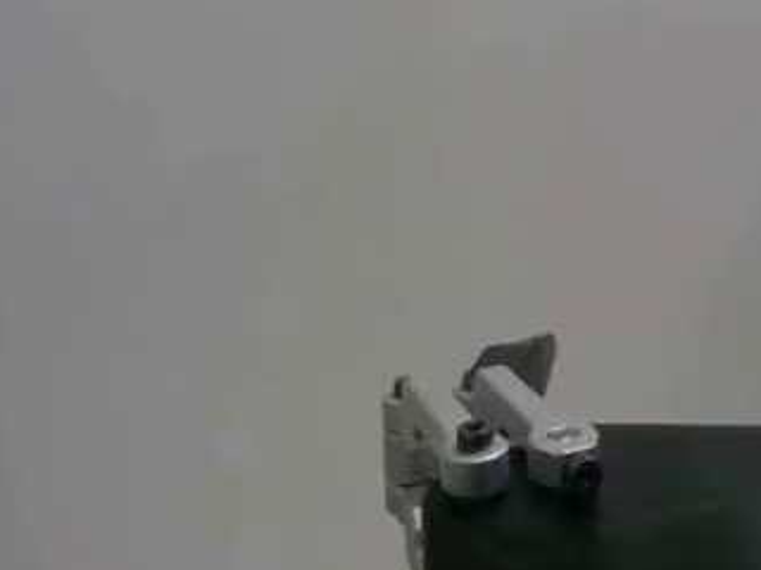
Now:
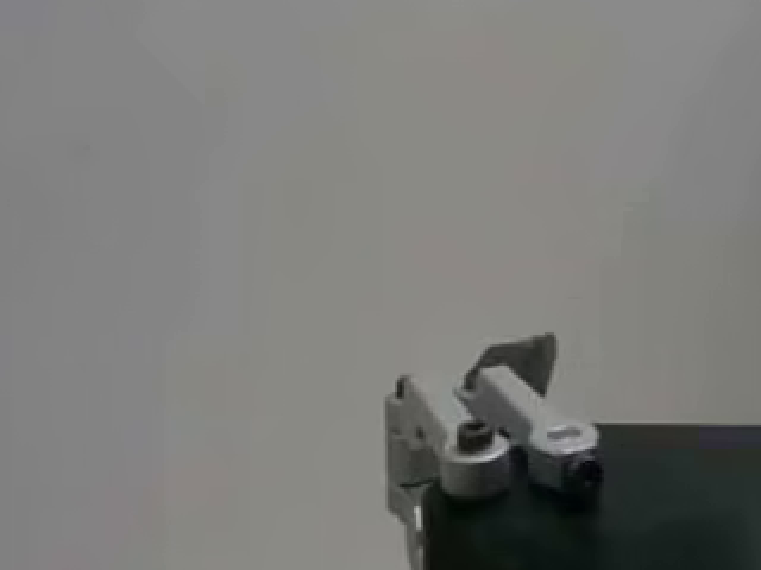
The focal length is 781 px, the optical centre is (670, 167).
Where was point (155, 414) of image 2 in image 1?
[216, 501]
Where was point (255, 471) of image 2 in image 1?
[310, 569]
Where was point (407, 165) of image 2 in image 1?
[483, 248]
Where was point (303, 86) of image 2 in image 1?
[383, 163]
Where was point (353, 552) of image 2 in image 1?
out of view
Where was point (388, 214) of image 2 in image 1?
[461, 300]
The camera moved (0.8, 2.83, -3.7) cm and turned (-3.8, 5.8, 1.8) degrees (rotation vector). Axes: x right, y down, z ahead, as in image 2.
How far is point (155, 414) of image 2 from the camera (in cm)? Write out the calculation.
Same point in image 1: (216, 501)
Lens distortion: small
Without the rotation = (216, 501) rotated by (3.8, -5.8, -1.8) degrees = (128, 477)
Shift in y = 477 - 414 = 63 px
Pixels from centre = 477 - 167 = 310 px
Depth = (focal length * move down - pixels from centre * move ahead) / shift = (781 * 2.83 - 310 * (-3.7)) / 63 = (2210.23 - (-1147)) / 63 = 3357.23 / 63 = 53.3 cm
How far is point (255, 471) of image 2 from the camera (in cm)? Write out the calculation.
Same point in image 1: (310, 569)
Lens distortion: small
Without the rotation = (310, 569) rotated by (3.8, -5.8, -1.8) degrees = (236, 537)
Shift in y = 537 - 471 = 66 px
Pixels from centre = 537 - 167 = 370 px
Depth = (focal length * move down - pixels from centre * move ahead) / shift = (781 * 2.83 - 370 * (-3.7)) / 66 = (2210.23 - (-1369)) / 66 = 3579.23 / 66 = 54.2 cm
